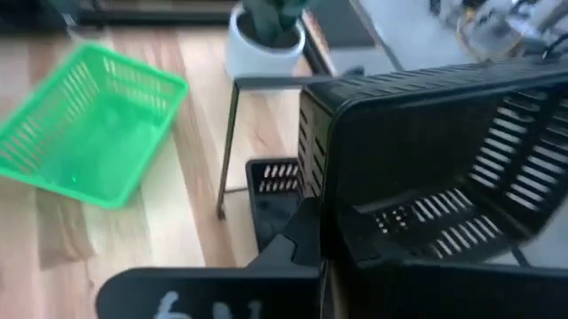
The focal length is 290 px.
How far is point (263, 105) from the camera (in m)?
0.400
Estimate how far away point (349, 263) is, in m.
0.068
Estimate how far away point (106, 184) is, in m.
0.291
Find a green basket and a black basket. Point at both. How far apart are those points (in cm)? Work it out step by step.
Green basket: pixel (83, 133), depth ≈ 30.9 cm
Black basket: pixel (432, 151), depth ≈ 18.1 cm
Difference in the image plane ≈ 31.2 cm
Depth difference = 30.9 − 18.1 = 12.8 cm
Total distance = √(difference in the image plane² + depth difference²) = √(31.2² + 12.8²) = 33.7 cm
